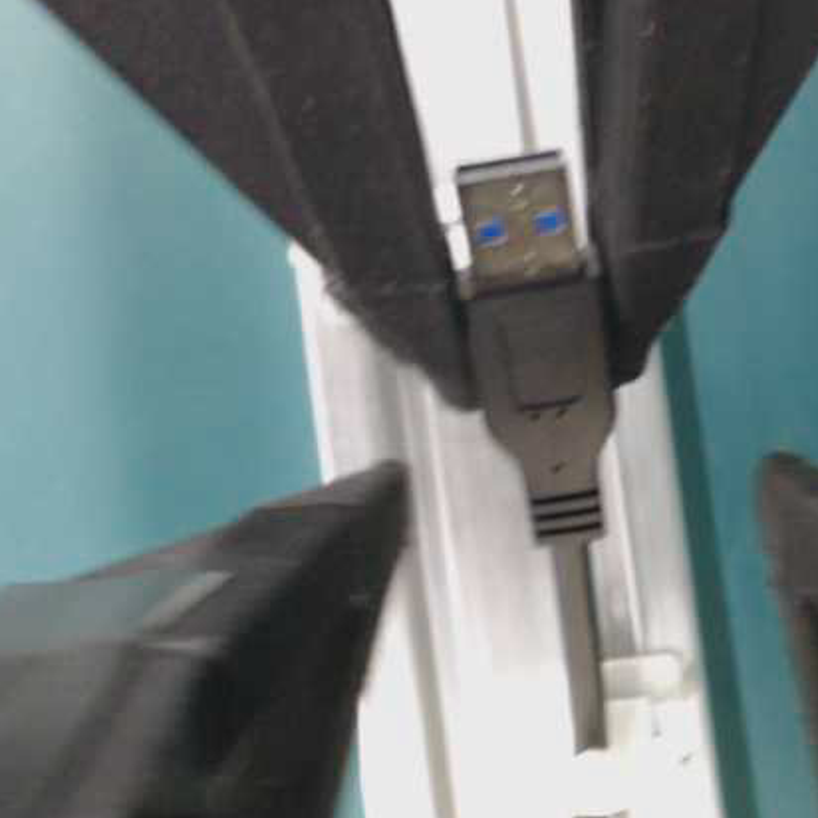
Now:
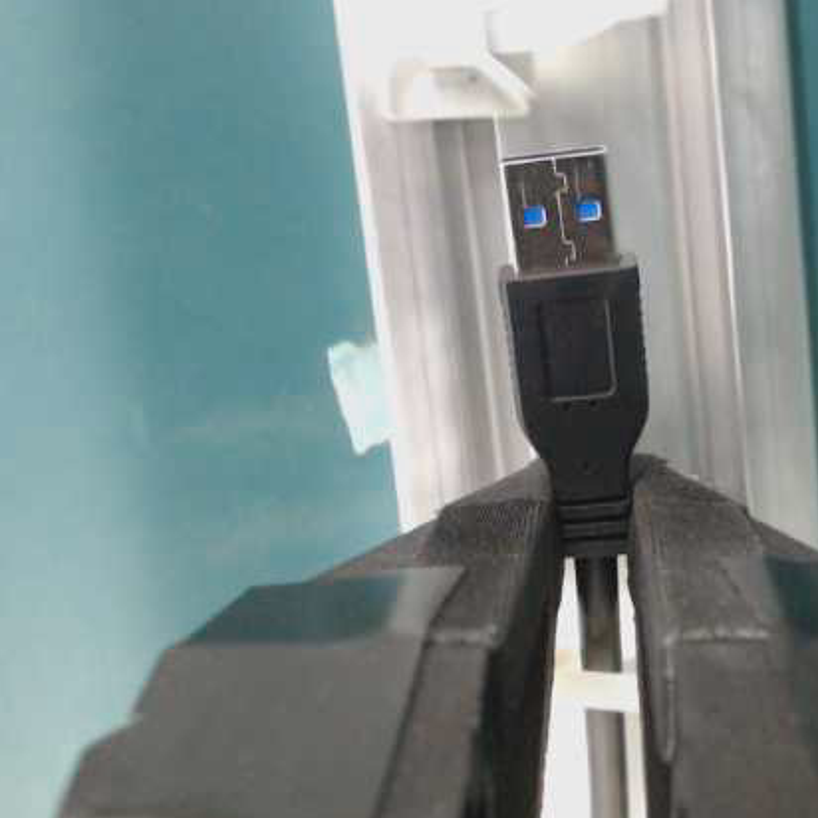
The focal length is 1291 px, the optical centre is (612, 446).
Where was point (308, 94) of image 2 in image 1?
[283, 314]
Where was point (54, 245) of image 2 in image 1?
[79, 438]
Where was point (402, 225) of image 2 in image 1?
[347, 403]
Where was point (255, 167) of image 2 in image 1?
[240, 372]
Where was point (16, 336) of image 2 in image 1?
[45, 512]
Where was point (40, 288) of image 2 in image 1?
[66, 473]
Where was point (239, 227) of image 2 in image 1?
[226, 419]
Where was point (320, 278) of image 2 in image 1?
[291, 458]
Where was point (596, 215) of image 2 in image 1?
moved
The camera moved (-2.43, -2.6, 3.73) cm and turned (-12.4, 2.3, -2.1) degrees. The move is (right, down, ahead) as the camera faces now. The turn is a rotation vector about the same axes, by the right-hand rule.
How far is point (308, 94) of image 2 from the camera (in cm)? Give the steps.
Match in image 1: (283, 314)
Lens distortion: small
Corrected for the turn = (283, 314) rotated by (12.4, -2.3, 2.1) degrees = (220, 3)
Parallax in y = 3 - 94 = -91 px
Pixels from centre = 3 - 446 = -443 px
Depth = (focal length · move down - pixels from centre · move ahead) / parallax = (1291 · (-2.6) - (-443) · 3.73) / (-91) = (-3356.6 - (-1652.39)) / (-91) = -1704.21 / (-91) = 18.7 cm
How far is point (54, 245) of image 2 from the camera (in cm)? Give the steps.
Match in image 1: (79, 438)
Lens distortion: small
Corrected for the turn = (79, 438) rotated by (12.4, -2.3, 2.1) degrees = (8, 129)
Parallax in y = 129 - 245 = -116 px
Pixels from centre = 129 - 446 = -317 px
Depth = (focal length · move down - pixels from centre · move ahead) / parallax = (1291 · (-2.6) - (-317) · 3.73) / (-116) = (-3356.6 - (-1182.41)) / (-116) = -2174.19 / (-116) = 18.7 cm
